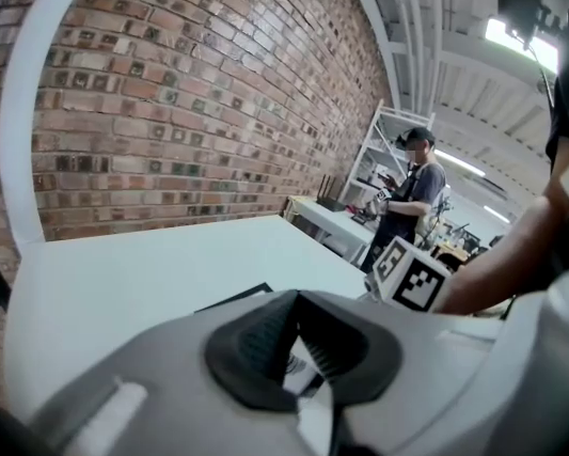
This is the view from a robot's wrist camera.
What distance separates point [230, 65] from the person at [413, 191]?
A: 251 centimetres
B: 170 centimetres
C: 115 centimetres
C

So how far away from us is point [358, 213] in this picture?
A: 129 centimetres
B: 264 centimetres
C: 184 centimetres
A

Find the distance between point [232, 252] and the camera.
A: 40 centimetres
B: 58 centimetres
A

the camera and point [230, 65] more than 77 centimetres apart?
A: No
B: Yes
A

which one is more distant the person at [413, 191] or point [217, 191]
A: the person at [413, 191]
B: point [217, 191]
A

